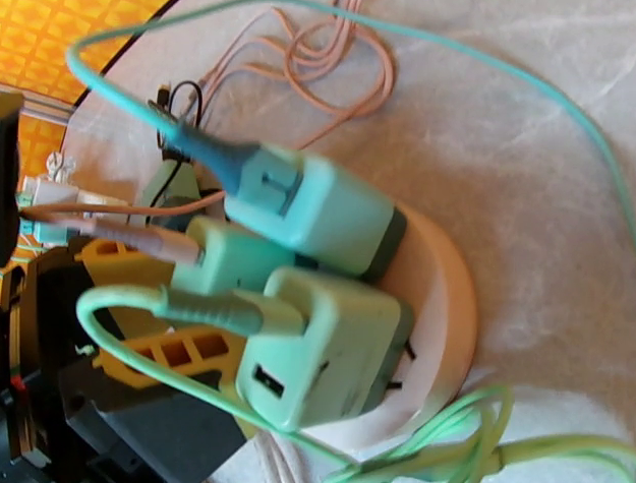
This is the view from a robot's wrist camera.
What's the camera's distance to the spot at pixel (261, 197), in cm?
approx. 11.3 cm

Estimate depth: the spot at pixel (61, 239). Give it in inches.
approx. 13.0 in

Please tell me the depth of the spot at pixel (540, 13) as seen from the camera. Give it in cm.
approx. 15.0 cm

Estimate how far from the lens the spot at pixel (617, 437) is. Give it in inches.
approx. 4.1 in

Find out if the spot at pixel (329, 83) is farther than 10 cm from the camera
yes

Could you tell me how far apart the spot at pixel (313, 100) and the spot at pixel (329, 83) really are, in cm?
approx. 1.3 cm

